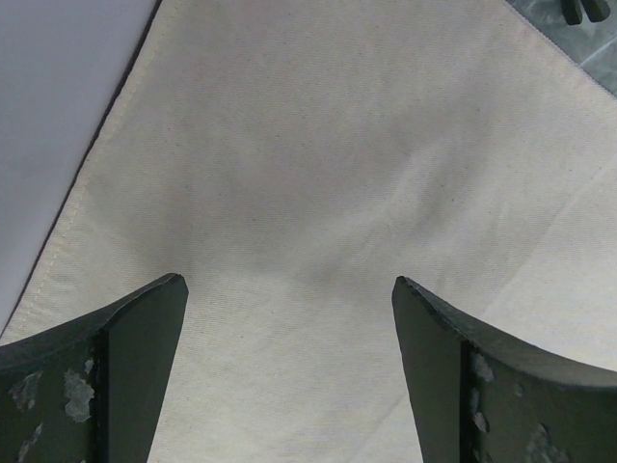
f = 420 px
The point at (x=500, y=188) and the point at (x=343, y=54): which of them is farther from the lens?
the point at (x=500, y=188)

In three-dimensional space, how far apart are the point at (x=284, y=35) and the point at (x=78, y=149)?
8.6 centimetres

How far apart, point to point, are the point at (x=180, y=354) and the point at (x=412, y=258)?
11.1 centimetres

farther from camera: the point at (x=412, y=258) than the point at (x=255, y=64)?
yep

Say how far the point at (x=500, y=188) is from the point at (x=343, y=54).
8.7 centimetres

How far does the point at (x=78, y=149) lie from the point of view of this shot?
15.1 centimetres

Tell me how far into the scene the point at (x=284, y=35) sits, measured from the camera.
14.8 centimetres

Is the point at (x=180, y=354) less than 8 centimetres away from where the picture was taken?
nope

